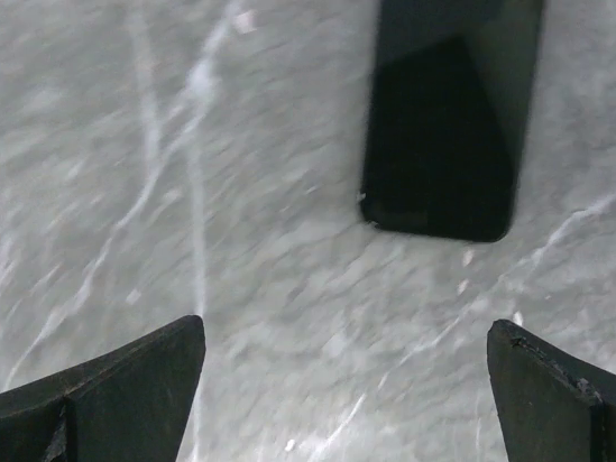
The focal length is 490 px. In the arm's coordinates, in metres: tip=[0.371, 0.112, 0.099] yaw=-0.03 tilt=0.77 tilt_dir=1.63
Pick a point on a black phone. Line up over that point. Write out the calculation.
Black phone: pixel (449, 98)
Going straight down, the gripper lands at: (369, 287)
Gap right in the image ~ 0.035 m
Gap up in the image ~ 0.086 m
Image right, in the arm's axes = (cos(yaw), sin(yaw)) = (cos(-0.03), sin(-0.03)) = (1.000, -0.030)
Image up, in the arm's axes = (-sin(yaw), cos(yaw)) = (0.030, 1.000)
Move = gap right * image right + gap up * image up = 0.035 * (1.000, -0.030) + 0.086 * (0.030, 1.000) = (0.038, 0.085) m
New position = tip + move = (0.371, 0.112) + (0.038, 0.085) = (0.409, 0.197) m
Length of the move = sqrt(0.038**2 + 0.085**2) = 0.093 m
Lined up before the move (within 0.02 m)? 0.093 >= 0.02, so no
